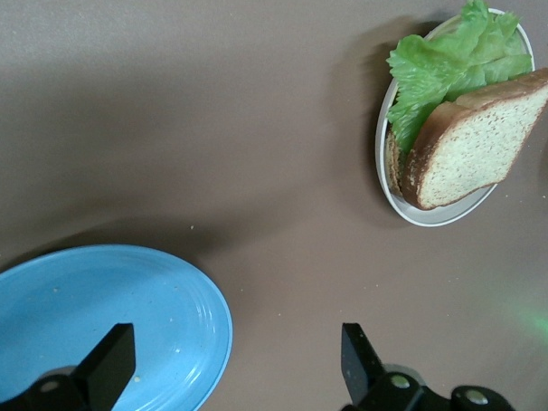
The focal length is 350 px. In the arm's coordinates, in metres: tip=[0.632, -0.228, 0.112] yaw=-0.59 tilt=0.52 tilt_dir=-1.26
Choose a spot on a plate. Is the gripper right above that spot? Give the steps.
Plate: pixel (38, 316)
Spot straight below the gripper: (181, 222)
Offset right in the image ≈ -0.104 m
Offset up in the image ≈ -0.043 m
Image right, in the arm's axes = (cos(yaw), sin(yaw)) = (cos(-0.59), sin(-0.59)) = (0.831, -0.556)
Image up, in the arm's axes = (-sin(yaw), cos(yaw)) = (0.556, 0.831)
Move = offset right × image right + offset up × image up = -0.104 × (0.831, -0.556) + (-0.043) × (0.556, 0.831) = (-0.110, 0.022) m
Goal = tip + move = (0.632, -0.228) + (-0.110, 0.022) = (0.522, -0.206) m
Distance to move = √((-0.110)² + 0.022²) = 0.112 m
Lined up (within 0.02 m)? 0.112 ≥ 0.02, so no
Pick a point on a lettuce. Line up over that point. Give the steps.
Lettuce: pixel (438, 69)
Spot straight below the gripper: (181, 222)
Offset right in the image ≈ 0.200 m
Offset up in the image ≈ 0.105 m
Image right, in the arm's axes = (cos(yaw), sin(yaw)) = (cos(-0.59), sin(-0.59)) = (0.831, -0.556)
Image up, in the arm's axes = (-sin(yaw), cos(yaw)) = (0.556, 0.831)
Move = offset right × image right + offset up × image up = 0.200 × (0.831, -0.556) + 0.105 × (0.556, 0.831) = (0.225, -0.024) m
Goal = tip + move = (0.632, -0.228) + (0.225, -0.024) = (0.857, -0.252) m
Distance to move = √(0.225² + (-0.024)²) = 0.226 m
Lined up already (within 0.02 m)? 0.226 ≥ 0.02, so no
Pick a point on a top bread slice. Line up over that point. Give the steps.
Top bread slice: pixel (468, 144)
Spot straight below the gripper: (181, 222)
Offset right in the image ≈ 0.228 m
Offset up in the image ≈ 0.047 m
Image right, in the arm's axes = (cos(yaw), sin(yaw)) = (cos(-0.59), sin(-0.59)) = (0.831, -0.556)
Image up, in the arm's axes = (-sin(yaw), cos(yaw)) = (0.556, 0.831)
Move = offset right × image right + offset up × image up = 0.228 × (0.831, -0.556) + 0.047 × (0.556, 0.831) = (0.216, -0.088) m
Goal = tip + move = (0.632, -0.228) + (0.216, -0.088) = (0.848, -0.316) m
Distance to move = √(0.216² + (-0.088)²) = 0.233 m
Lined up already (within 0.02 m)? 0.233 ≥ 0.02, so no
